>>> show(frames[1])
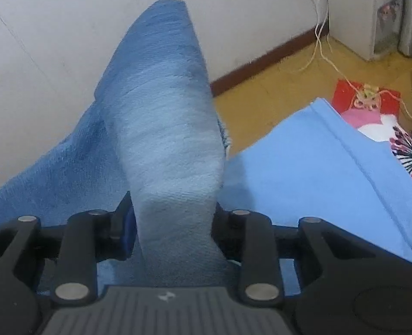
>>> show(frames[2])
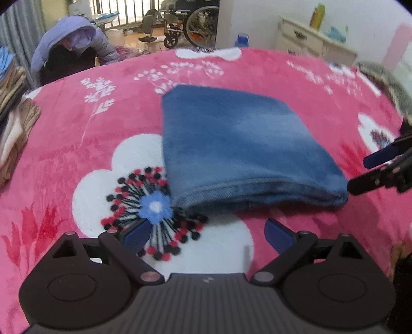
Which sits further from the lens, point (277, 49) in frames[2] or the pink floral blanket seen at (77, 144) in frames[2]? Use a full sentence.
Looking at the pink floral blanket seen at (77, 144) in frames[2] and point (277, 49) in frames[2], the one further back is point (277, 49) in frames[2].
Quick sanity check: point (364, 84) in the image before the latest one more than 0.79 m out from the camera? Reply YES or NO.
YES
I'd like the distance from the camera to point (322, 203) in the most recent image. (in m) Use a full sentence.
The distance from the camera to point (322, 203) in the most recent image comes out to 0.22 m.
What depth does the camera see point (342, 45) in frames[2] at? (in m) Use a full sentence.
The depth of point (342, 45) in frames[2] is 0.89 m.
